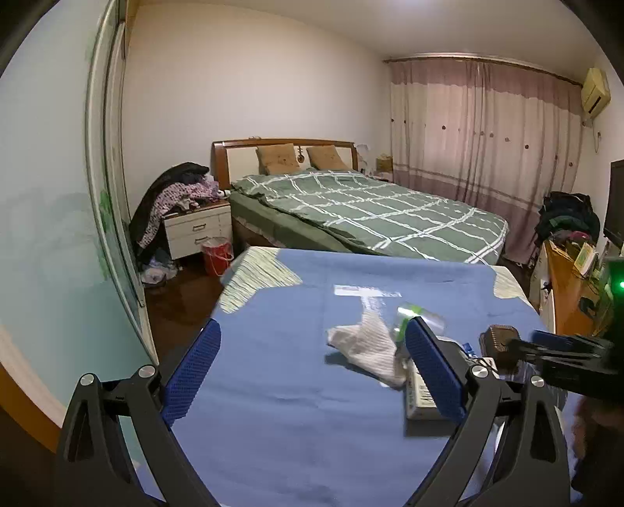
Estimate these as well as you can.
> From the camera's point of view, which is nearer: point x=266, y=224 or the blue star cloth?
I'd need a view that shows the blue star cloth, and this one doesn't.
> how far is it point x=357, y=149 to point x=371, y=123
1.7 ft
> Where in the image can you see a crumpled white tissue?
x=366, y=346
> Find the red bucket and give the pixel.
x=217, y=255
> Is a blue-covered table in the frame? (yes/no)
Yes
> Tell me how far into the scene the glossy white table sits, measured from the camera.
No glossy white table in view, so I can't say.
